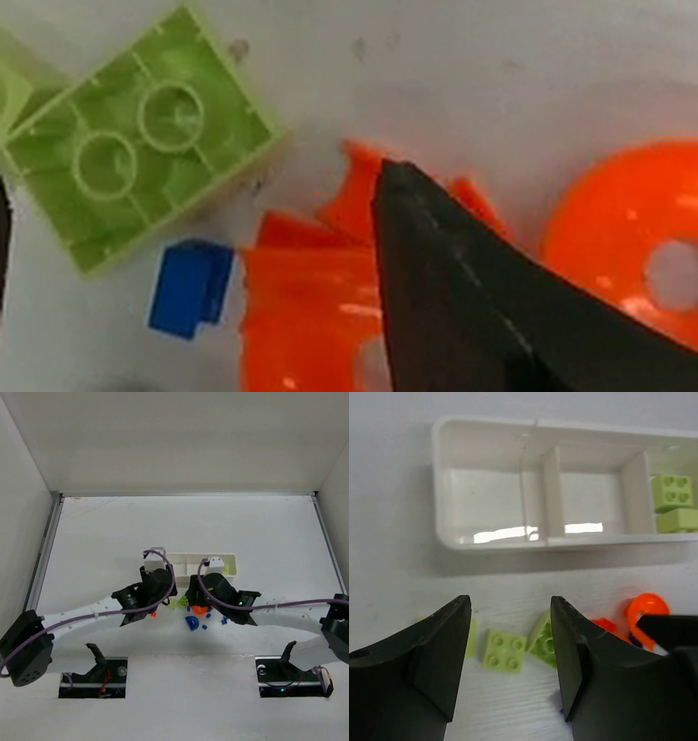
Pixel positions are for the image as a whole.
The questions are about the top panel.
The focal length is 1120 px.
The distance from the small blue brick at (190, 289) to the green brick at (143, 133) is 0.03 meters.
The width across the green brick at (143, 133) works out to 0.03 meters.
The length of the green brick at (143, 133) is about 0.05 meters.
